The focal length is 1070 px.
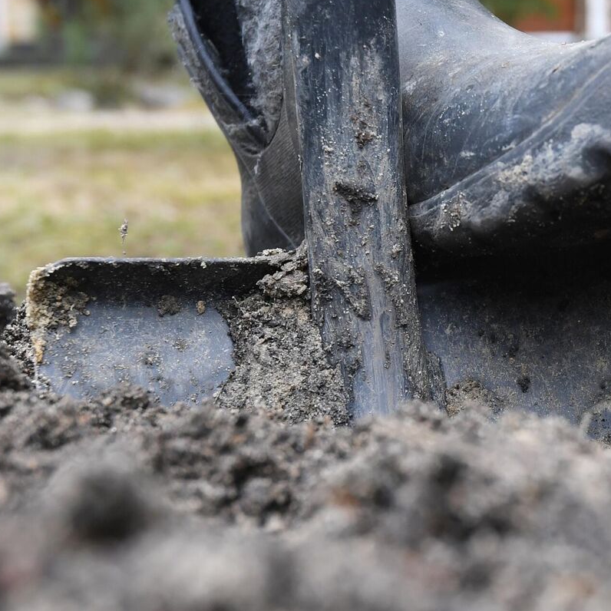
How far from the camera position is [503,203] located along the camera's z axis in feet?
3.28

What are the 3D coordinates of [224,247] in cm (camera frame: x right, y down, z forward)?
(-20, -15, 270)

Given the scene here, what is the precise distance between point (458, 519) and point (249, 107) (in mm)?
893

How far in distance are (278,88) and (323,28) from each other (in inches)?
8.8

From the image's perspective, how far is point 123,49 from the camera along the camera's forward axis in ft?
38.4

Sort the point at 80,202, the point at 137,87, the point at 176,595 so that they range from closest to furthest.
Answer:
the point at 176,595, the point at 80,202, the point at 137,87

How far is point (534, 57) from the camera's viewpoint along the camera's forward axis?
1.07m

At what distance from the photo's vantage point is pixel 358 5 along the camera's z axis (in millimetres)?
1083

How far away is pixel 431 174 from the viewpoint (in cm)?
111

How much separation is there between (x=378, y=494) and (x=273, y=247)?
2.53ft

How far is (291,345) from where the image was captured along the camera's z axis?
113 centimetres

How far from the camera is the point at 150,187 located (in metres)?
4.27

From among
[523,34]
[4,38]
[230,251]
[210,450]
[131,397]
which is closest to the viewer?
[210,450]

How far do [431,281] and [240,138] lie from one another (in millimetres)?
376

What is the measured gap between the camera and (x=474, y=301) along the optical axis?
115 cm

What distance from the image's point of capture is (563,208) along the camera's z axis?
0.96 metres

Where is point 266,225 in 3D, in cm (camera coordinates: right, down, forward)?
(-5, -11, 141)

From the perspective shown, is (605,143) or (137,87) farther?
(137,87)

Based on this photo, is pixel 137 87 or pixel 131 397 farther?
pixel 137 87

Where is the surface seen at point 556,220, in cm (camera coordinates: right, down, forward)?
(23, -8, 98)

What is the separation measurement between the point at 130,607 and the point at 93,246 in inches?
94.3

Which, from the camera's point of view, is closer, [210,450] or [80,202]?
[210,450]

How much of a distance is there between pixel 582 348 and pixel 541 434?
41 centimetres
